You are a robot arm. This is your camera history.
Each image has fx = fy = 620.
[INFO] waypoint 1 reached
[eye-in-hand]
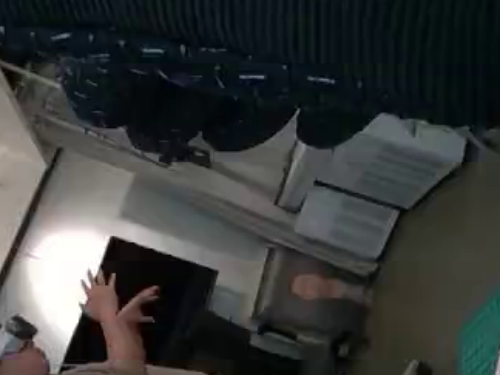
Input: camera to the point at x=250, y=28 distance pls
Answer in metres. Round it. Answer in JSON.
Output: {"estimate_m": 0.07}
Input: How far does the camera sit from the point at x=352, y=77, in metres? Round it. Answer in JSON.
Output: {"estimate_m": 0.07}
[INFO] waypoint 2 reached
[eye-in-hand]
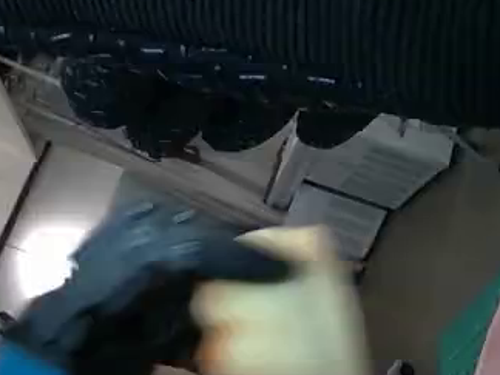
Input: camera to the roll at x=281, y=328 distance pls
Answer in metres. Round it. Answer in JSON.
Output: {"estimate_m": 0.17}
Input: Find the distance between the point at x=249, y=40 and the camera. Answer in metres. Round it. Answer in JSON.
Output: {"estimate_m": 0.08}
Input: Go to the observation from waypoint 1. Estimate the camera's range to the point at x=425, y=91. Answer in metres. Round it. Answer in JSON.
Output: {"estimate_m": 0.07}
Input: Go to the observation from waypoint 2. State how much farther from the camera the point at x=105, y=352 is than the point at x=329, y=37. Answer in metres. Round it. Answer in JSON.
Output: {"estimate_m": 0.10}
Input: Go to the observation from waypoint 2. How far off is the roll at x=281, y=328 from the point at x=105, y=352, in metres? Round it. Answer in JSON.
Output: {"estimate_m": 0.05}
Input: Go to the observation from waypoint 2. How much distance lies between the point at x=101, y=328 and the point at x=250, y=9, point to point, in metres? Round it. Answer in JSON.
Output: {"estimate_m": 0.12}
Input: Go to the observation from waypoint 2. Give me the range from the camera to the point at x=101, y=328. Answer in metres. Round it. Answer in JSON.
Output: {"estimate_m": 0.17}
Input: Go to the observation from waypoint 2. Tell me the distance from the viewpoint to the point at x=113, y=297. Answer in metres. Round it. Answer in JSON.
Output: {"estimate_m": 0.17}
